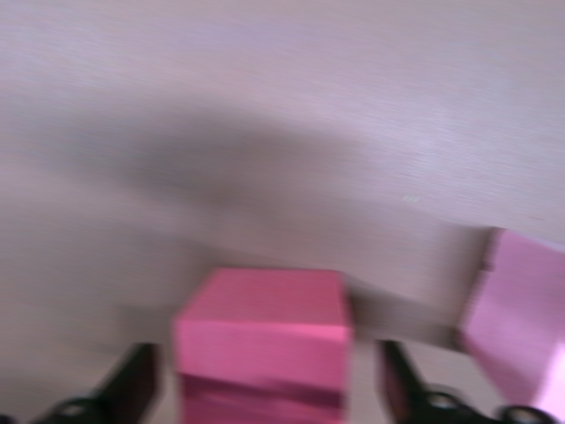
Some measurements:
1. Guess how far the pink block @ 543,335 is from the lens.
Approximately 0.123 metres
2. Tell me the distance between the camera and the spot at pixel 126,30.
Approximately 0.167 metres
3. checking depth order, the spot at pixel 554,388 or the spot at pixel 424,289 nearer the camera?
The spot at pixel 554,388
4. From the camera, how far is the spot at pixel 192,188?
Approximately 0.176 metres
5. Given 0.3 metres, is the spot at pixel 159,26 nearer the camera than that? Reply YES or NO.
YES
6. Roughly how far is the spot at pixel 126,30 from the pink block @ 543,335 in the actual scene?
Approximately 0.205 metres
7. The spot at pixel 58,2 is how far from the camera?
Approximately 0.168 metres
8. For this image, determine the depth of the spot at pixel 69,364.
Approximately 0.198 metres
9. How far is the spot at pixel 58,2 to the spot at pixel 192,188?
Approximately 0.101 metres
